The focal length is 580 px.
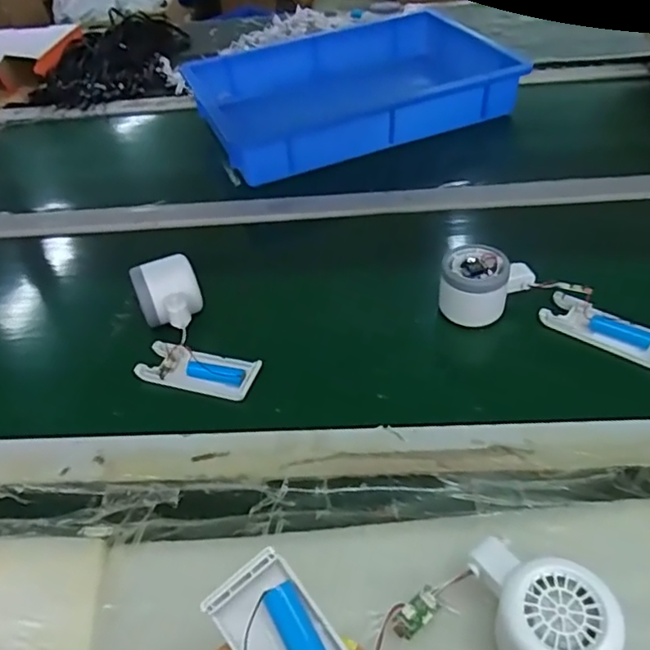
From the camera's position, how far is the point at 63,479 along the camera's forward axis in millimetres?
435

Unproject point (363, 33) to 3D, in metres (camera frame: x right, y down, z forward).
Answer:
(0.064, -0.477, 0.936)

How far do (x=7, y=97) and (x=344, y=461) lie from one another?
37.92 inches

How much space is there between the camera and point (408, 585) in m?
0.355

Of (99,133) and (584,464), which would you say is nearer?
(584,464)

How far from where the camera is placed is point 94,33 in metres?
1.153

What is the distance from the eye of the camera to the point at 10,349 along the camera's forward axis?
103.7cm

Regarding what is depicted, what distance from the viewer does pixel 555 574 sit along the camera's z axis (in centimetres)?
30.1

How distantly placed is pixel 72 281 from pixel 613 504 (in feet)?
3.181

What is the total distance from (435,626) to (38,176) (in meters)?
0.976

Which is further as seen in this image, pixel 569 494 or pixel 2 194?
pixel 2 194

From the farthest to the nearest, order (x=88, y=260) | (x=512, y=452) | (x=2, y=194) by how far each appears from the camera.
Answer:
(x=88, y=260) → (x=2, y=194) → (x=512, y=452)

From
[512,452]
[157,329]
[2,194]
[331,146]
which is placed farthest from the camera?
[2,194]

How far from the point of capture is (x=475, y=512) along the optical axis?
1.267 ft

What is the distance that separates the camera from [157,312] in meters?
0.524

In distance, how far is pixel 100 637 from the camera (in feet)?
1.129

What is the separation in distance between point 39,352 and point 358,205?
0.721m

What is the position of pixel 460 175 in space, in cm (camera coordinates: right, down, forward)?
(19.2, -21.2, 81.6)

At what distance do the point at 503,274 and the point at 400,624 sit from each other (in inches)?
11.40

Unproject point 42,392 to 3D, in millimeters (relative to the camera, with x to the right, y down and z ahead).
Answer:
(-531, 127, 1090)

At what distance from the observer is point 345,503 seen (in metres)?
0.401

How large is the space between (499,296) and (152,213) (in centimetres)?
43.5

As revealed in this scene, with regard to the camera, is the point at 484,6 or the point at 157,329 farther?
the point at 484,6
